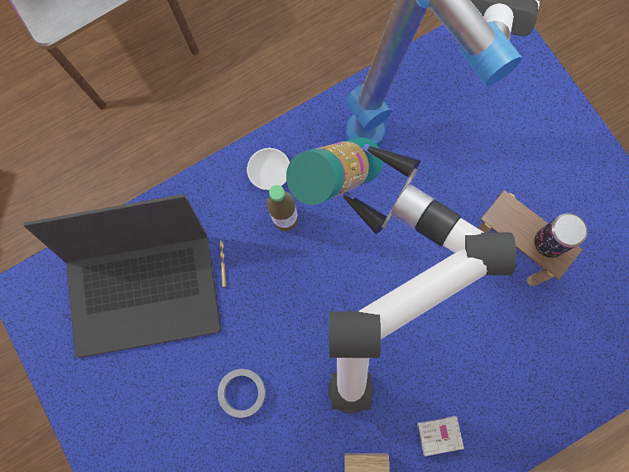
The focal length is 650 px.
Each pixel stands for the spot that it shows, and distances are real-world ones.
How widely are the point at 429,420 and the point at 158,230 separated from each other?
0.733 meters

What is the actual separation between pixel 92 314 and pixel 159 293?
161 millimetres

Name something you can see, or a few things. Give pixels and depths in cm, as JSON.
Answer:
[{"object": "bottle", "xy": [332, 170], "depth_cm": 103.6}, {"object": "box", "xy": [440, 435], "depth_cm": 139.0}, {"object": "bowl", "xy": [267, 168], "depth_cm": 155.6}, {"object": "block", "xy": [367, 466], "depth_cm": 136.8}]

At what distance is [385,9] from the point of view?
7.616 ft

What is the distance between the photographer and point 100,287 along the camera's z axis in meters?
1.502

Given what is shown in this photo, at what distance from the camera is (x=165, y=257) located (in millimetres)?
1511

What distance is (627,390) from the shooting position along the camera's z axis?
142.1 centimetres

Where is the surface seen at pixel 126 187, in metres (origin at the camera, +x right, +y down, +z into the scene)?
(-0.645, -0.166, 2.218)

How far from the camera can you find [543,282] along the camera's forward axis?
4.848 feet

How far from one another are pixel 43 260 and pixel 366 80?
2.835 feet

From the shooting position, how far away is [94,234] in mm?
1414

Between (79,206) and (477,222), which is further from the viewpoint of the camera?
(79,206)

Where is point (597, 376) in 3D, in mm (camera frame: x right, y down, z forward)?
(626, 310, 1430)

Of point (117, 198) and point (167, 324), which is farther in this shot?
point (117, 198)

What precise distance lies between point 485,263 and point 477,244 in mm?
34

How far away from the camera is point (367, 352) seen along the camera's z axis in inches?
40.29

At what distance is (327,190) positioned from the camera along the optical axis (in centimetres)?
104.7

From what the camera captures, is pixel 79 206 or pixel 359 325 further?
pixel 79 206
